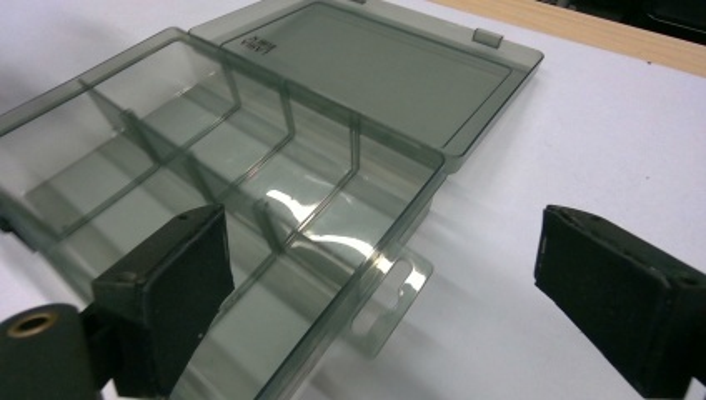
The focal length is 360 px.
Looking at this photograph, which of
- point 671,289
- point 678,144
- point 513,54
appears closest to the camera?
point 671,289

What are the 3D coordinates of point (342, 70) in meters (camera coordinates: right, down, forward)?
(-0.007, -0.093, 0.261)

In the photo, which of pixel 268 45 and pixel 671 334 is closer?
pixel 671 334

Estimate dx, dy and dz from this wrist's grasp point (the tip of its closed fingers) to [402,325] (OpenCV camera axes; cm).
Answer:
(1.3, 4.8, 4.4)

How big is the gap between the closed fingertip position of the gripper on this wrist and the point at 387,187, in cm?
8.6

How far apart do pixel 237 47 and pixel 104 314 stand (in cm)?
26.8

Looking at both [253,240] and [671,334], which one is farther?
[253,240]

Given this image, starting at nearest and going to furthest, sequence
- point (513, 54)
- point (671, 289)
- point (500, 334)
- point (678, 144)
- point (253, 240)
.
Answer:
1. point (671, 289)
2. point (500, 334)
3. point (253, 240)
4. point (678, 144)
5. point (513, 54)

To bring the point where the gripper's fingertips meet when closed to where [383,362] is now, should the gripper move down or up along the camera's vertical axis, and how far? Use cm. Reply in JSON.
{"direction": "down", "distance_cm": 6.0}

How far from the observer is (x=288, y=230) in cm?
18.4

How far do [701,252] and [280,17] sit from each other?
0.323m

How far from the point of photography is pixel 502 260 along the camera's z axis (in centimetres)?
17.2

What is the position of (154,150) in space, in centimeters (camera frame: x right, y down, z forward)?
(-11.0, -2.7, 20.0)

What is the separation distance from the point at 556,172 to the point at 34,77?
36.7 centimetres

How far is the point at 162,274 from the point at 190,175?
138mm

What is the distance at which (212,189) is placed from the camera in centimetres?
18.9

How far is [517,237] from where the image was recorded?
0.179 m

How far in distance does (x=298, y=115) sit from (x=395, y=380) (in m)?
0.146

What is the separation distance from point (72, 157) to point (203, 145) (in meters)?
0.077

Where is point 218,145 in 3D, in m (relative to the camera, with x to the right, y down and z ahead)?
(-0.081, -0.033, 0.221)

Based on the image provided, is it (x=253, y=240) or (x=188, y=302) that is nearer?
(x=188, y=302)

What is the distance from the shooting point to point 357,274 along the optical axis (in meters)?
0.127

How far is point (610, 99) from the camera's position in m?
0.233

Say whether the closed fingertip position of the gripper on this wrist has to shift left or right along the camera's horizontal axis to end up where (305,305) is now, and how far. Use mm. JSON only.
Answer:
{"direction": "left", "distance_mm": 30}

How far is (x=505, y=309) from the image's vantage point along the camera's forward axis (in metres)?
0.159

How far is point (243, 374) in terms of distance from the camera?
145mm

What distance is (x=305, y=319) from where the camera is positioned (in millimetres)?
157
